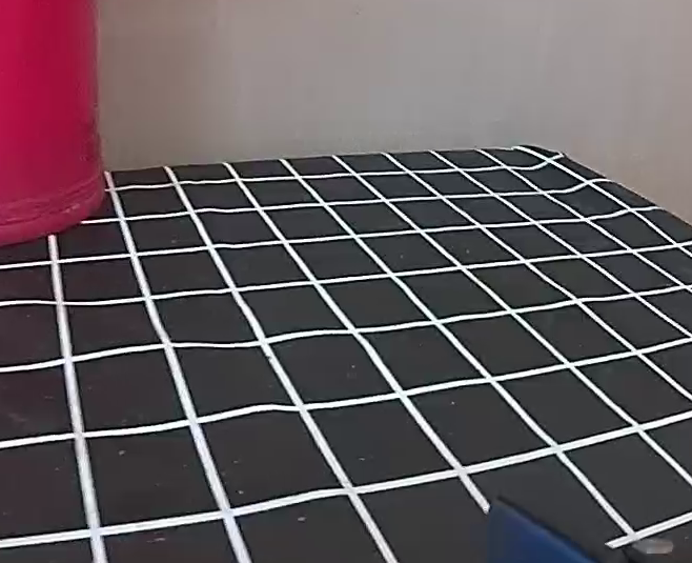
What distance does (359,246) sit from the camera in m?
0.405

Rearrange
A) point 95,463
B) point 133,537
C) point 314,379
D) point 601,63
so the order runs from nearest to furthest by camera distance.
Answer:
point 133,537 → point 95,463 → point 314,379 → point 601,63

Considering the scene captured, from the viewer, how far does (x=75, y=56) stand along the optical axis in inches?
14.67

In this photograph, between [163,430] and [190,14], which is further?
[190,14]

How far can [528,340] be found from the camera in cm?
33.0

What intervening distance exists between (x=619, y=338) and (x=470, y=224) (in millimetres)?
131

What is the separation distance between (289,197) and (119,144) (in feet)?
0.422

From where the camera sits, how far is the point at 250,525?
218mm

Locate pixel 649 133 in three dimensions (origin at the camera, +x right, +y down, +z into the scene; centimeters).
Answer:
(28.0, -13.5, 67.1)

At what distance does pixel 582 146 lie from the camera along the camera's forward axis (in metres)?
0.647

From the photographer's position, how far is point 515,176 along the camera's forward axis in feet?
1.756

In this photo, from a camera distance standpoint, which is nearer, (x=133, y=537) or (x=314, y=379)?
(x=133, y=537)

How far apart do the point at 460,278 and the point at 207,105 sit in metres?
0.229

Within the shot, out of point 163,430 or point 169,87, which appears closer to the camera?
point 163,430

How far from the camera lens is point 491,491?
0.240 meters

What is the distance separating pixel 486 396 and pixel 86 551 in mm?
157

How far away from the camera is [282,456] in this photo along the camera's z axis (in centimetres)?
24.8

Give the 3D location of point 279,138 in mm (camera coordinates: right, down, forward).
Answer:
(-46, -100, 542)

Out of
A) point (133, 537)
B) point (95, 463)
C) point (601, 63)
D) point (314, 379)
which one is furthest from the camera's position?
point (601, 63)

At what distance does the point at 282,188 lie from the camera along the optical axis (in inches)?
18.74

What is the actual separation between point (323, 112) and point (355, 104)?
2.5 cm

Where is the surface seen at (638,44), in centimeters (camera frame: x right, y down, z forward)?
(25.9, -20.4, 62.7)

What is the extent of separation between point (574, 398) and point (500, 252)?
5.32 inches
